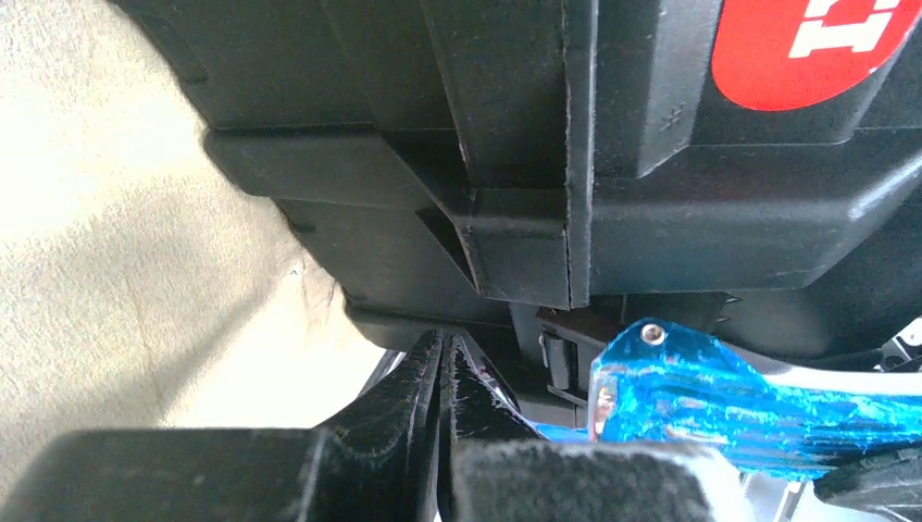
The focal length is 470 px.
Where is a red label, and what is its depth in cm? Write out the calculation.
Position in the image: (798, 48)
Opposite edges: (713, 55), (892, 55)
Size in the image = 892 - 713 = 179 px
Real size ≈ 2.6 cm
Distance from the camera = focal length * real size / size in the image = 470 * 2.6 / 179 = 6.8 cm
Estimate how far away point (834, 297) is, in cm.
12.6
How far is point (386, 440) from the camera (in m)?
0.068
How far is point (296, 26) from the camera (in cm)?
8.8
